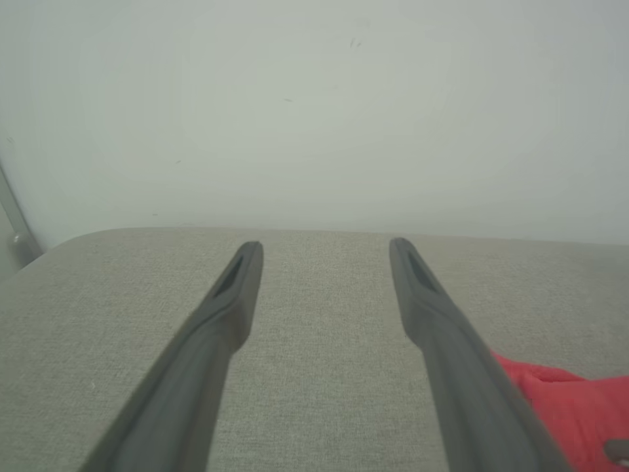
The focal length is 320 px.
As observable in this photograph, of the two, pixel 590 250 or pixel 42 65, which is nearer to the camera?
pixel 590 250

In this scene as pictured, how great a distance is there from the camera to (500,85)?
511mm

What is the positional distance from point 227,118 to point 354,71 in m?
0.235

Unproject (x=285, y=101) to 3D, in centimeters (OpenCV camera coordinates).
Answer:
(-4.9, -23.1, 55.2)

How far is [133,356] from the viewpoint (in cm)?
28.3

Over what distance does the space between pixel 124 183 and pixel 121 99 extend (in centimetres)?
16.4

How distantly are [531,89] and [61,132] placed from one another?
0.845 meters

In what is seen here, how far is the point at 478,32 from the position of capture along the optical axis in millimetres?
474

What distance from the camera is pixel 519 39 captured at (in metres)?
0.473

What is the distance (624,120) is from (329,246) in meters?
0.599

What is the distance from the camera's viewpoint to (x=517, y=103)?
1.715 feet

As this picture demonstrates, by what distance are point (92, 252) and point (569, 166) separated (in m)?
0.809

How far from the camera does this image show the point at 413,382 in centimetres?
25.4

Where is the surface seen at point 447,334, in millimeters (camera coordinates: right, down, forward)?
(29, 22, 69)

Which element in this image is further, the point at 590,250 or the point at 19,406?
the point at 590,250

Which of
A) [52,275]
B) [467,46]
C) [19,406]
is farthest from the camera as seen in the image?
[467,46]

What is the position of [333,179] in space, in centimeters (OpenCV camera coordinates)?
(3.6, -10.9, 61.8)

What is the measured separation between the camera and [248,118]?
22.49 inches

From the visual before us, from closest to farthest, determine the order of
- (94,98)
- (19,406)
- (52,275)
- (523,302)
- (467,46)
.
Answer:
(19,406) < (523,302) < (52,275) < (467,46) < (94,98)

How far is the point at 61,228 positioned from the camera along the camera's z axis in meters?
0.726

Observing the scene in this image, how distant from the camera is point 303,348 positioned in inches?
11.25

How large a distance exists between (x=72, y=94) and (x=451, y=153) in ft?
2.236

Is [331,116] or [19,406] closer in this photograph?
[19,406]
